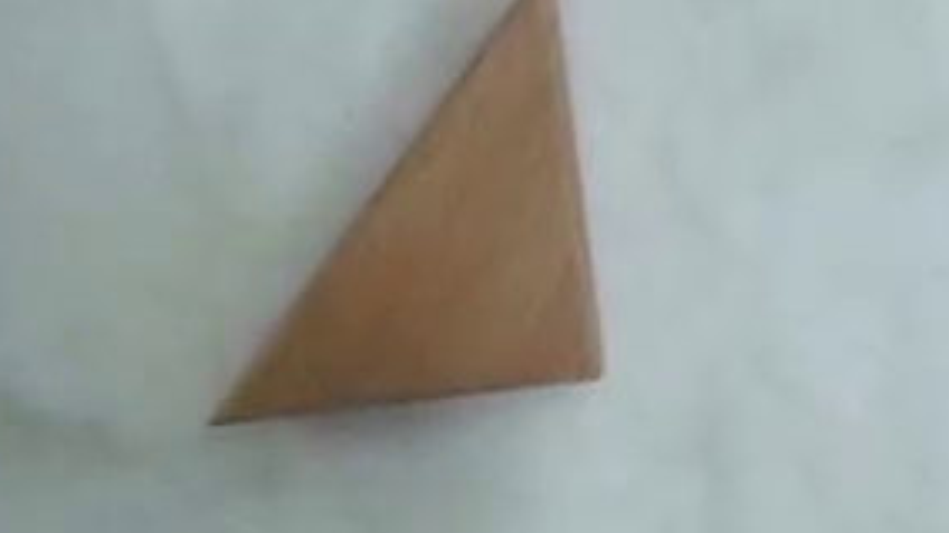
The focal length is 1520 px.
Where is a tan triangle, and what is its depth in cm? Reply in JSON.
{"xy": [454, 289], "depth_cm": 14.2}
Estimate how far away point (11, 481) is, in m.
0.15
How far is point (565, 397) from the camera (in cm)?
15.3
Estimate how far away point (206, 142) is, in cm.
14.7
